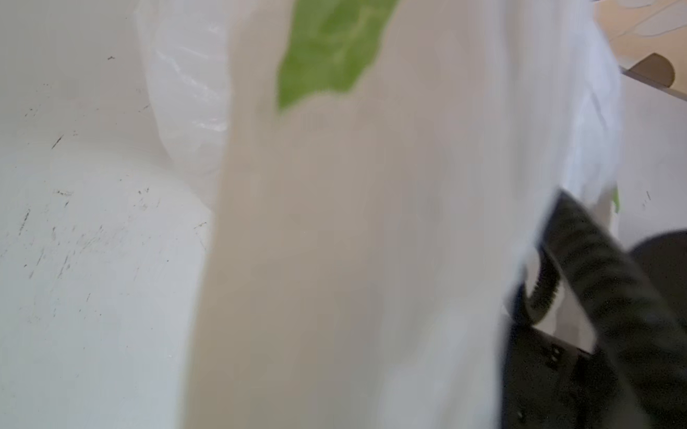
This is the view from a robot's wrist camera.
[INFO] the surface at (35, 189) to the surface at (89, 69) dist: 12 centimeters.
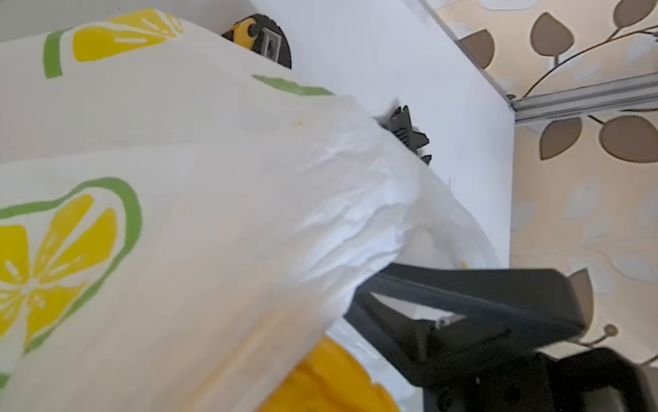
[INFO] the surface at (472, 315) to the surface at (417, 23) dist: 54 centimeters.
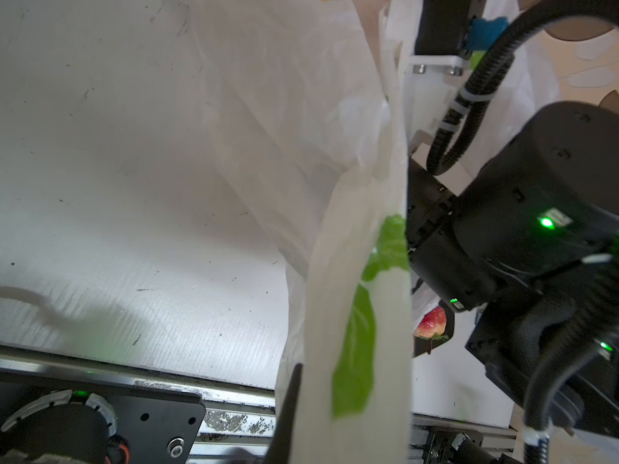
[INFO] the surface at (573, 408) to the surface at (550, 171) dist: 12 centimeters.
